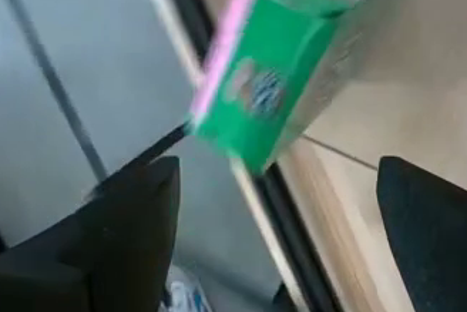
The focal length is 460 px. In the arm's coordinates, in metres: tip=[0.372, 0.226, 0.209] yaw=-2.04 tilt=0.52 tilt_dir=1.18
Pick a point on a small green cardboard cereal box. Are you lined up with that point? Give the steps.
Small green cardboard cereal box: pixel (282, 53)
Where the gripper would land: (421, 28)
Error right in the picture ≈ -0.021 m
Error up in the picture ≈ 0.017 m, after correcting for the viewing angle (in raw pixels, the point is below the landing spot)
Picture right, in the arm's axes = (cos(yaw), sin(yaw)) = (cos(-2.04), sin(-2.04)) = (-0.452, -0.892)
Picture up, in the arm's axes = (-sin(yaw), cos(yaw)) = (0.892, -0.452)
Move = error right × picture right + error up × picture up = -0.021 × (-0.452, -0.892) + 0.017 × (0.892, -0.452) = (0.025, 0.011) m
New position = tip + move = (0.372, 0.226) + (0.025, 0.011) = (0.397, 0.237) m
Distance to move = √(0.025² + 0.011²) = 0.027 m
Lined up (within 0.02 m)? 0.027 ≥ 0.02, so no
